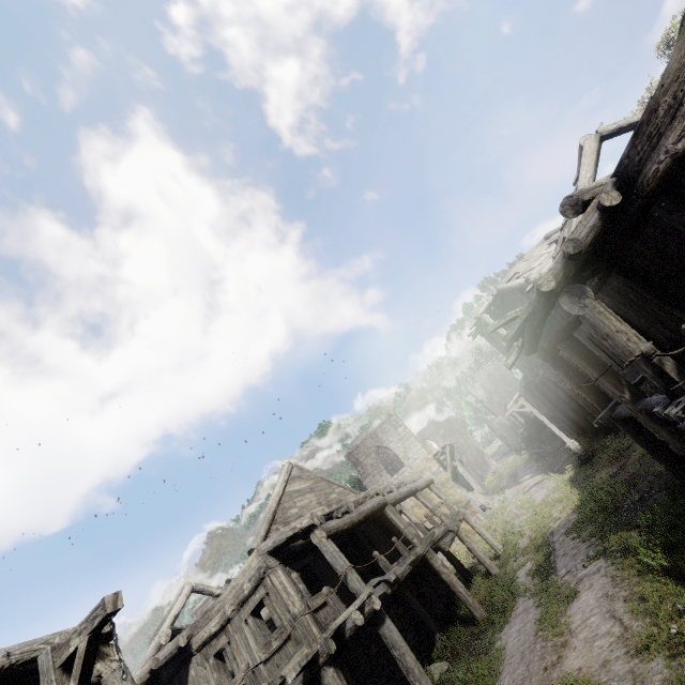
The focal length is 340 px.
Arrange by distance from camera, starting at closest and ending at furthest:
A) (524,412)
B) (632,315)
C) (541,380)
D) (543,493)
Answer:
(632,315), (543,493), (541,380), (524,412)

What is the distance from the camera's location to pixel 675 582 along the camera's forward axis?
18.0 feet

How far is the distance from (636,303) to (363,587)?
10150mm

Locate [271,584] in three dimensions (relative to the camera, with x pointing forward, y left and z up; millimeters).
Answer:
(10641, 2211, -7532)

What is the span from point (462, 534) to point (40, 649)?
15341mm

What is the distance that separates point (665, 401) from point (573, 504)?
11.1 m

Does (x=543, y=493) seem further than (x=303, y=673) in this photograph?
Yes

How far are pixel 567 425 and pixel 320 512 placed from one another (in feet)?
76.6

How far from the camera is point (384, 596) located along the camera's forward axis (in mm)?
9273

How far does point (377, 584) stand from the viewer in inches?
412

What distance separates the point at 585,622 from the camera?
21.0 ft

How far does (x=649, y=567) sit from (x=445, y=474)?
22894 mm

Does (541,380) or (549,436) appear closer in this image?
(541,380)

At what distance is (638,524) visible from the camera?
859 cm

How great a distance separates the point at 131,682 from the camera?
6.38m

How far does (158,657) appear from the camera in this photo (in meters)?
11.1

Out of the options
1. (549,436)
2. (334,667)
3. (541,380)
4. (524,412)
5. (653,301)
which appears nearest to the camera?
(334,667)

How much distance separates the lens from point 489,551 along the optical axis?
68.1ft

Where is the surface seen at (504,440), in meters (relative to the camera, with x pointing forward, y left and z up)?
(48.59, -23.01, -13.89)

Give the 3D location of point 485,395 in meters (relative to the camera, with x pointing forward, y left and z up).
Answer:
(56.34, -23.51, -8.72)

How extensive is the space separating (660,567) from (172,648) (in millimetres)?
13998

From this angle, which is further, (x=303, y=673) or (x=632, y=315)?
(x=632, y=315)

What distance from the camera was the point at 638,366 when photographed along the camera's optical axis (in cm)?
549
